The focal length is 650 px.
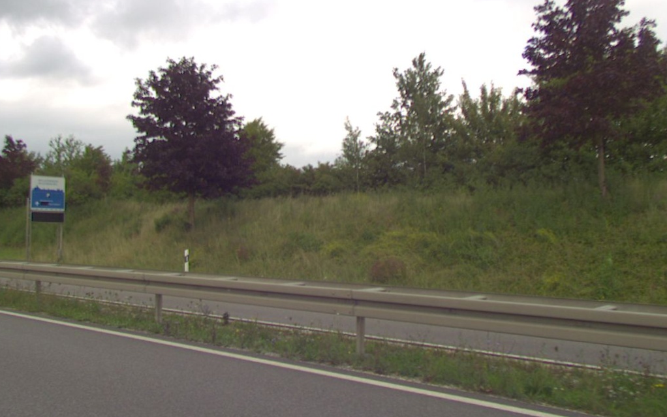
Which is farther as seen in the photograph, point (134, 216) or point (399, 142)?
point (134, 216)

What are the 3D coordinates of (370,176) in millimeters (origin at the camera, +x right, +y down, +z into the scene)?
(1935, -1642, 34887)

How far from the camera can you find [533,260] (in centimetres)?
2127

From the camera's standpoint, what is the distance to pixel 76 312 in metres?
11.9

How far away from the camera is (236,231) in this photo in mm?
32517

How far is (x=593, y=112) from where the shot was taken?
22145mm

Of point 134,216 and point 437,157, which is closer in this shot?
point 437,157

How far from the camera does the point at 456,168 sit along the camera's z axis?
31.9 metres

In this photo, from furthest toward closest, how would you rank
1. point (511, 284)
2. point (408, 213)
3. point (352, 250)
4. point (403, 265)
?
point (408, 213) > point (352, 250) > point (403, 265) > point (511, 284)

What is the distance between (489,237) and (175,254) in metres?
16.5

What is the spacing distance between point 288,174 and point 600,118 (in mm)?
23267

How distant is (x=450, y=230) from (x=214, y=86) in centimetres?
1577

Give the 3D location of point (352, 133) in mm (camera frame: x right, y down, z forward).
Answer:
(1029, -4055, 36409)

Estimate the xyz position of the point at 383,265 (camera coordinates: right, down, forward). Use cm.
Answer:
(179, 202, 2389)

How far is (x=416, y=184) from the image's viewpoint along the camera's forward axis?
3270 cm

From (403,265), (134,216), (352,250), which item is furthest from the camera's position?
(134,216)

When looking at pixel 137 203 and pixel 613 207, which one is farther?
pixel 137 203

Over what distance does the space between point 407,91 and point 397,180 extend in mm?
4916

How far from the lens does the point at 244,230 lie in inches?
1273

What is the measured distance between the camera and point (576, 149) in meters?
28.1

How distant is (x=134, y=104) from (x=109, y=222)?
14706 mm

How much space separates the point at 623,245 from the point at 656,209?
233cm

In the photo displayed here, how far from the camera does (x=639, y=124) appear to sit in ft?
89.8
